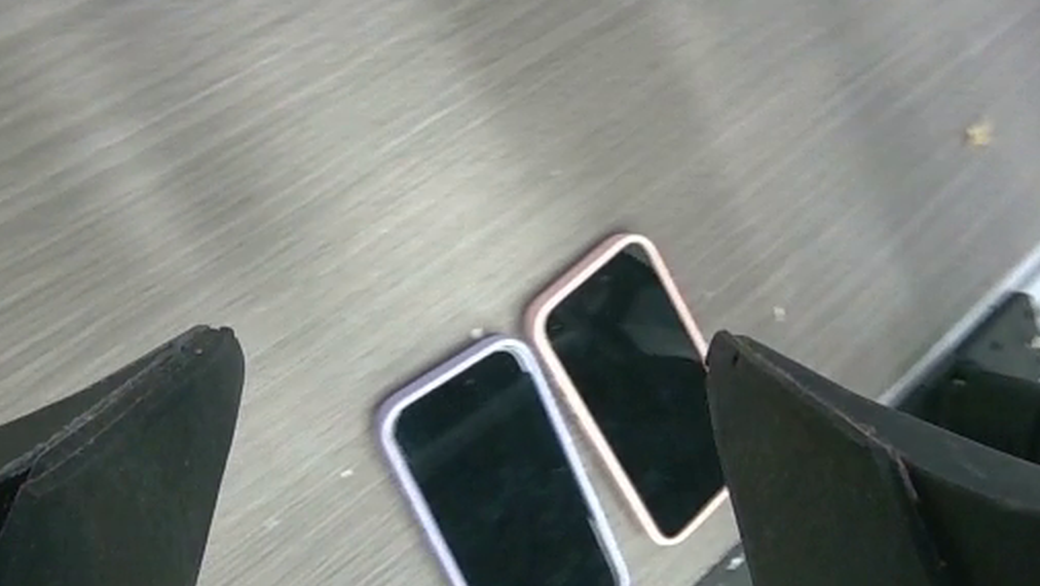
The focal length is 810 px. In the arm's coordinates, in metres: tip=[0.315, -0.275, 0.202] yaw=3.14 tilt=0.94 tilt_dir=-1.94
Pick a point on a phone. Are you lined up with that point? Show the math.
Phone: pixel (473, 436)
Going straight down, the gripper lands at: (270, 282)
Gap right in the picture ~ 0.084 m
Gap up in the picture ~ -0.068 m
Picture right, in the arm's axes = (cos(yaw), sin(yaw)) = (cos(3.14), sin(3.14)) = (-1.000, 0.002)
Picture up, in the arm's axes = (-sin(yaw), cos(yaw)) = (-0.002, -1.000)
Move = gap right * picture right + gap up * picture up = 0.084 * (-1.000, 0.002) + (-0.068) * (-0.002, -1.000) = (-0.084, 0.068) m
New position = tip + move = (0.315, -0.275) + (-0.084, 0.068) = (0.231, -0.207) m
Length of the move = sqrt((-0.084)**2 + 0.068**2) = 0.108 m
Lined up (within 0.02 m)? 0.108 >= 0.02, so no
